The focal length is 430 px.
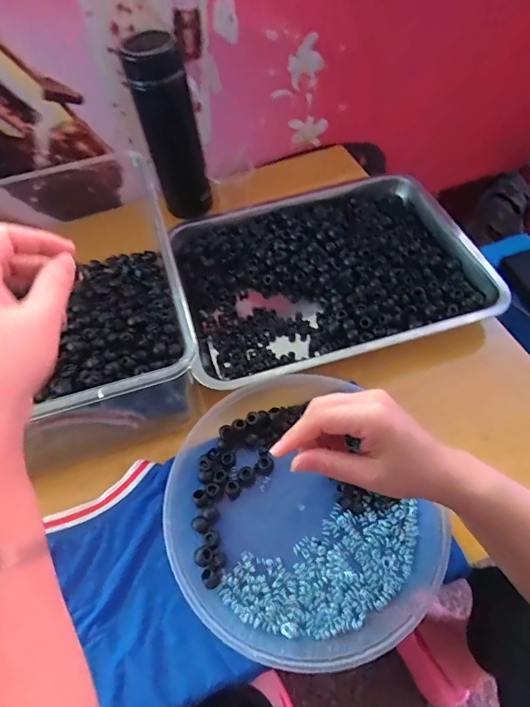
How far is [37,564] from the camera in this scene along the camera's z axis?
21.0 cm

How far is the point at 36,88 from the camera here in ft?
1.746

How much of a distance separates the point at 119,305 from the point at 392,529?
363 millimetres

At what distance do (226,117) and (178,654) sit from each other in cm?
67.8

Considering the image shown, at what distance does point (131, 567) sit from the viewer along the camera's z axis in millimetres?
366

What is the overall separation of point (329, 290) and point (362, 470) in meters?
0.270

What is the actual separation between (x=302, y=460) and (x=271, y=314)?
0.814ft

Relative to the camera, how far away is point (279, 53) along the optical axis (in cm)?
63.3

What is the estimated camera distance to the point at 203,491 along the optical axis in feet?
1.273

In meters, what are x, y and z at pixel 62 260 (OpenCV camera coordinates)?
(-0.122, -0.056, 0.257)

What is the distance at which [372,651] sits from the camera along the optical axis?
0.304 m

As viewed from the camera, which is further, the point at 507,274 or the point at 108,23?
the point at 507,274

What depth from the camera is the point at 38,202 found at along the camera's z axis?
0.625 meters

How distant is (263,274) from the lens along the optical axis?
540mm

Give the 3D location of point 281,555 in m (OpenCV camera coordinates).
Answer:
(0.014, 0.172, 0.363)

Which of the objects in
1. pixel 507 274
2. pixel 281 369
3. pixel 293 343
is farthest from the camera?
pixel 507 274

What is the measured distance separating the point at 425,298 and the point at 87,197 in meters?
0.509

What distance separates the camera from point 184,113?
1.847 feet

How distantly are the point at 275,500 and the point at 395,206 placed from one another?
44.8cm

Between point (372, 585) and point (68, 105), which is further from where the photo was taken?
point (68, 105)

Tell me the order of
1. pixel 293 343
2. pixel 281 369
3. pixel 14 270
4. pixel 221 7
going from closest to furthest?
pixel 14 270 → pixel 281 369 → pixel 293 343 → pixel 221 7

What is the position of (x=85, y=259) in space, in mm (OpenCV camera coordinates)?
(-238, -125, 564)

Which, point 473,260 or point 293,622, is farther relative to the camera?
point 473,260
